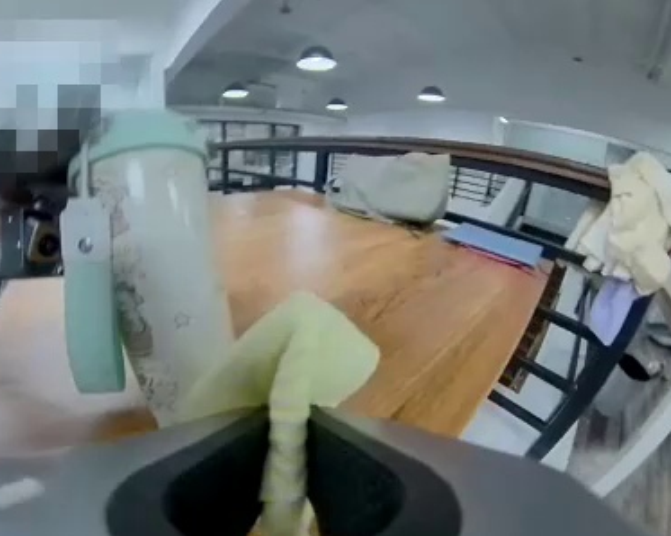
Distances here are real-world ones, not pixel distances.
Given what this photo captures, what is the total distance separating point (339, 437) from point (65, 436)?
20.9 cm

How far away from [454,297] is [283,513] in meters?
0.357

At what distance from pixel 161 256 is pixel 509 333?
1.201 ft

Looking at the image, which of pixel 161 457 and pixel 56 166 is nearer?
pixel 161 457

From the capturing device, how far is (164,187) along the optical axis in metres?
0.112

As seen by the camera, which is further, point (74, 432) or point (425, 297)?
point (425, 297)

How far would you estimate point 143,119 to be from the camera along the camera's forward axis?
10.5 cm

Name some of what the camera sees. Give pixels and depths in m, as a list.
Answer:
- container (155, 290): 0.112 m
- cloth (286, 407): 0.092 m

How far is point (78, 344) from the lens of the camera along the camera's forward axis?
0.088 meters

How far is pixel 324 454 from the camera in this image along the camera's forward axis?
8.2 cm

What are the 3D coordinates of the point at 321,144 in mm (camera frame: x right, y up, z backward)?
(-55, 565, -1192)

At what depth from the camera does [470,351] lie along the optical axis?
0.274m

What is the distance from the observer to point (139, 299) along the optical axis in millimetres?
109

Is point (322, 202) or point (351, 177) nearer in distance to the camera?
point (351, 177)

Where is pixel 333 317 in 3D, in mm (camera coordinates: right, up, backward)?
(-1, -20, -111)

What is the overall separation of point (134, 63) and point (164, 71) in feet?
1.405

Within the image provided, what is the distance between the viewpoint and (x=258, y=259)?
17.41 inches

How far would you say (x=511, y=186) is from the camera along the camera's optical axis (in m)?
4.610
